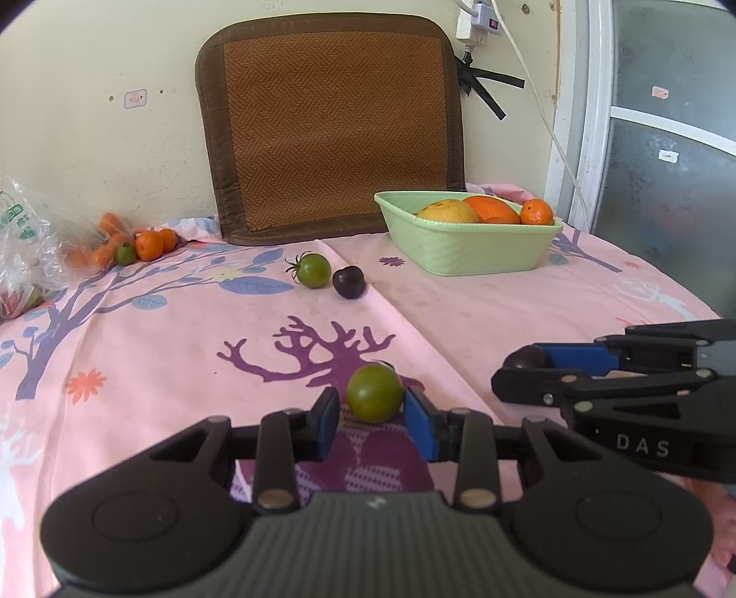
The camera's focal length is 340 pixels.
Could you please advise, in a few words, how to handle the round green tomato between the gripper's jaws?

Grip it gently without squeezing.

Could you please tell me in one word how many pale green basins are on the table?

One

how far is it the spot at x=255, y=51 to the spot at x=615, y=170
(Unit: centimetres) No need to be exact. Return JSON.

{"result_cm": 64}

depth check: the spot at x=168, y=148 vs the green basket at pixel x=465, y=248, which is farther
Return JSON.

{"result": "spot at x=168, y=148"}

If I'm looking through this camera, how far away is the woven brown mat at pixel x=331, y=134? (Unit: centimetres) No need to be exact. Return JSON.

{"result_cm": 43}

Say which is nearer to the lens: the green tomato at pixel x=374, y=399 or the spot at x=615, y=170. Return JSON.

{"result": "green tomato at pixel x=374, y=399"}

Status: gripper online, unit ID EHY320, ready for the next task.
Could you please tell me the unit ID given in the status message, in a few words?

The unit ID is EHY320.

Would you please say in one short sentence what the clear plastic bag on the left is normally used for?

It is normally used for carrying or storing items.

